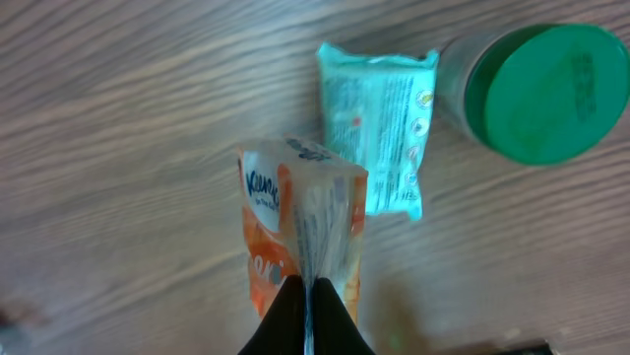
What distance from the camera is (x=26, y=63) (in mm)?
227

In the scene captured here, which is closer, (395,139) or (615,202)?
(395,139)

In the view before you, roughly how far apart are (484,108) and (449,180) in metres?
0.114

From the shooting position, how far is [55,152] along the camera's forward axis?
0.252m

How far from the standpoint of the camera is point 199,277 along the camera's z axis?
0.298m

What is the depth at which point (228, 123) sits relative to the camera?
9.51 inches

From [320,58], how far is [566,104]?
0.445ft

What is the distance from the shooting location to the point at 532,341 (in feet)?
1.066

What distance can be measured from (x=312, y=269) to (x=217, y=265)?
0.231 metres

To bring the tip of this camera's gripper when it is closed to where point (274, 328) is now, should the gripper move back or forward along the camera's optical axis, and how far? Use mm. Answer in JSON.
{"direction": "back", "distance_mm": 32}

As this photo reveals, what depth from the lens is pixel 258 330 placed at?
0.063 meters

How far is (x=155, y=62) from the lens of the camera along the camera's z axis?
0.225 meters

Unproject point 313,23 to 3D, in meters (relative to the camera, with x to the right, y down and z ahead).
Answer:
(0.001, -0.103, 0.215)

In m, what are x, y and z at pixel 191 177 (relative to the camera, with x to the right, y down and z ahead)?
(-0.098, 0.001, 0.259)

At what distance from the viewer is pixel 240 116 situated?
240 millimetres

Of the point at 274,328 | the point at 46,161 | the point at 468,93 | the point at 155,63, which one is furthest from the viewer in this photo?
the point at 46,161

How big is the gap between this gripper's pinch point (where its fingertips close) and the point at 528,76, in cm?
13.9

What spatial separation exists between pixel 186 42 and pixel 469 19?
0.634 feet

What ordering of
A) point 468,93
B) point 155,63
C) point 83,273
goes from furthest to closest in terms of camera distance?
point 83,273
point 155,63
point 468,93

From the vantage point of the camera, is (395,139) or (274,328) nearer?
(274,328)

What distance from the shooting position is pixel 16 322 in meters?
0.324

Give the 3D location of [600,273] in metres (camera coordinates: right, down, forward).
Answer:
(0.266, 0.090, 0.291)

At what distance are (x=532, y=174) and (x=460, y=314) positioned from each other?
152 mm

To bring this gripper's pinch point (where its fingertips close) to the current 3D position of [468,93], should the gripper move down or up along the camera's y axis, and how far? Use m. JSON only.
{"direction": "up", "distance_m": 0.079}

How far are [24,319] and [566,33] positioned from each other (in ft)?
1.614

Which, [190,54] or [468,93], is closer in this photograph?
[468,93]

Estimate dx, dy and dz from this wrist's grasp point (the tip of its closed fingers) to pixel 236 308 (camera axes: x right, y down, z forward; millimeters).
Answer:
(-74, 95, 217)
